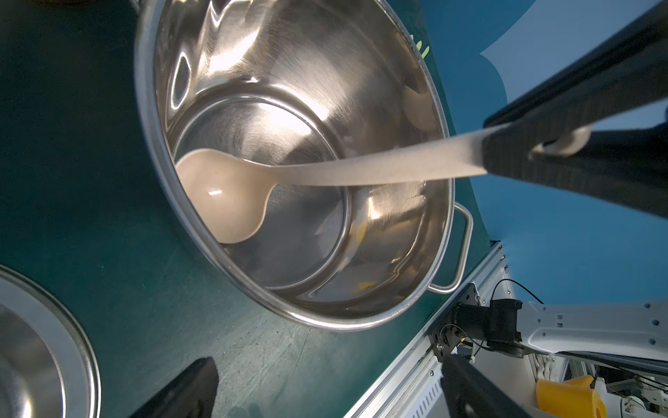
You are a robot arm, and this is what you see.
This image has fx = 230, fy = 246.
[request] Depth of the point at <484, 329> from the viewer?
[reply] 429 mm
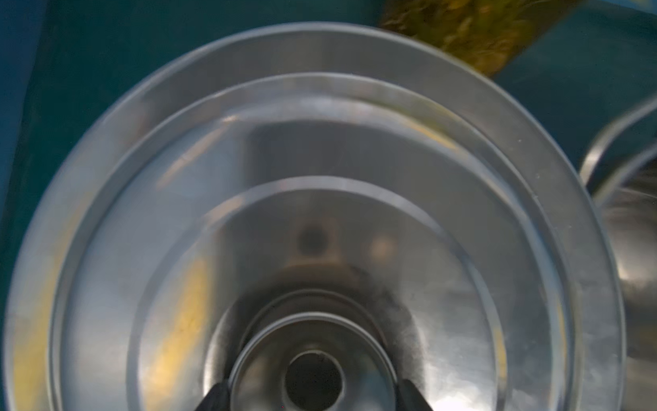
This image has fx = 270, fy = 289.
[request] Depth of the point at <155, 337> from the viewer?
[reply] 114 mm
